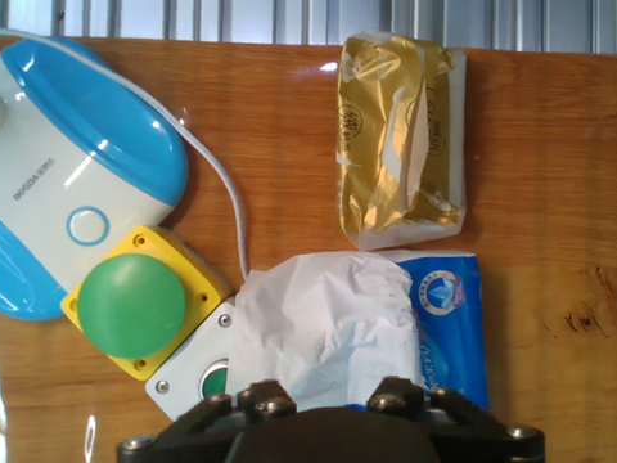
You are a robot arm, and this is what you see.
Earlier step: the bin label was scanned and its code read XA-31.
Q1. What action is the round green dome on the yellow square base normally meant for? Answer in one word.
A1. Pressing

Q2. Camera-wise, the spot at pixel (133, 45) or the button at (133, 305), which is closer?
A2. button at (133, 305)

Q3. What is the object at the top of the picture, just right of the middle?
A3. A shiny gold and white package

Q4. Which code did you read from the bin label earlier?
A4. Bin code XA-31

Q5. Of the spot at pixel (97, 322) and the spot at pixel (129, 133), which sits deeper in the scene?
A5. spot at pixel (129, 133)

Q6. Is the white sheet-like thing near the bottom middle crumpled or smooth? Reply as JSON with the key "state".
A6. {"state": "crumpled"}

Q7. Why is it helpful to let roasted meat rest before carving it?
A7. Resting helps the meat hold on to more of its juices when it is cut.

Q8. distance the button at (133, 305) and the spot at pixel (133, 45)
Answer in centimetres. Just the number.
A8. 20.0

